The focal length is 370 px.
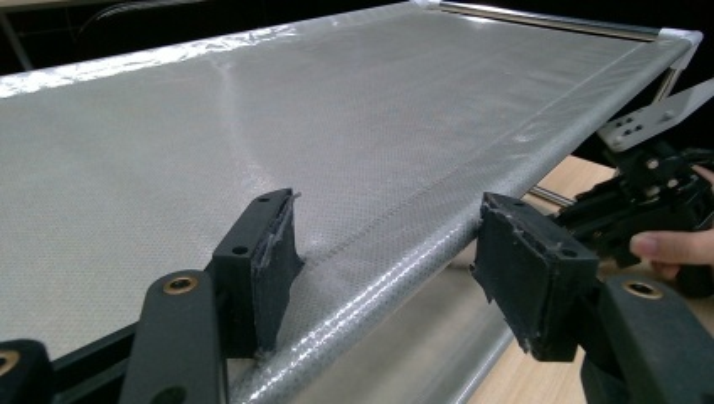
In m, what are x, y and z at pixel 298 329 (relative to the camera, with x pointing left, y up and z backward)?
(0.014, -0.030, -0.087)

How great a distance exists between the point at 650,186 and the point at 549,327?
26.9 cm

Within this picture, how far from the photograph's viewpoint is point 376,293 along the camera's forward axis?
0.312 feet

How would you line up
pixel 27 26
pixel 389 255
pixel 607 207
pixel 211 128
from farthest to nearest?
pixel 27 26 > pixel 607 207 > pixel 211 128 > pixel 389 255

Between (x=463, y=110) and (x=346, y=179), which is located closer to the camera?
(x=346, y=179)

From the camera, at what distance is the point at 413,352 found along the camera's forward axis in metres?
0.28

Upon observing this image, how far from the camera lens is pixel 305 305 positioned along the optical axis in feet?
0.31

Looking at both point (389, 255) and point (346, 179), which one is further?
point (346, 179)

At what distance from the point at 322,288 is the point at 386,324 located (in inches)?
8.47

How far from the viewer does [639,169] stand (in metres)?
0.27

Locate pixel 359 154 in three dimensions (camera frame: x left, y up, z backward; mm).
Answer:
(-1, 28, -214)

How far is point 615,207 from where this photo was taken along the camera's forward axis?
1.005ft

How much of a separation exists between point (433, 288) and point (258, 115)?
0.21 meters

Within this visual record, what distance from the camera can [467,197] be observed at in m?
0.15

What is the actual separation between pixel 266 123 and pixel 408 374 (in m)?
0.20

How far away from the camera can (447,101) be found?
10.34 inches

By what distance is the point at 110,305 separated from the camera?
5.08 inches
